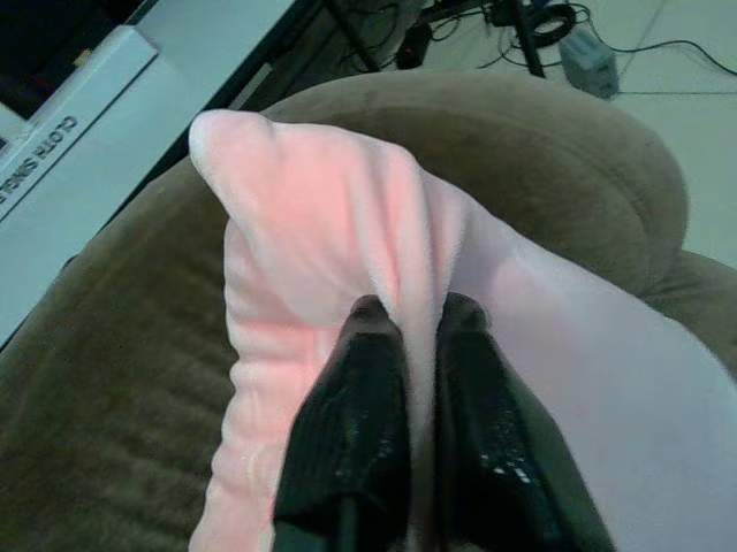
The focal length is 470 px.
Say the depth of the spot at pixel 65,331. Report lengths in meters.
0.450
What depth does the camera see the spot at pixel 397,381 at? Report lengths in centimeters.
6.6
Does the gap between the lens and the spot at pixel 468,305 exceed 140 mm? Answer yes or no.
No
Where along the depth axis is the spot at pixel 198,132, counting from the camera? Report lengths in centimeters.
12.3
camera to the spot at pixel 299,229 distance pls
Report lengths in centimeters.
11.0
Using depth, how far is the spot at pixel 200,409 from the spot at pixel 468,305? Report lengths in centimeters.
45.9
